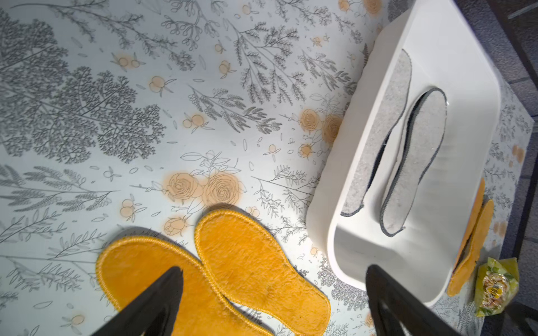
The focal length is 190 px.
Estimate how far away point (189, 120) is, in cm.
19.7
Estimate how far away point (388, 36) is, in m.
0.242
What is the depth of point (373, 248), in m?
0.311
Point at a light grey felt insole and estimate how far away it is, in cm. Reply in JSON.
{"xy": [395, 98], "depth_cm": 28.3}
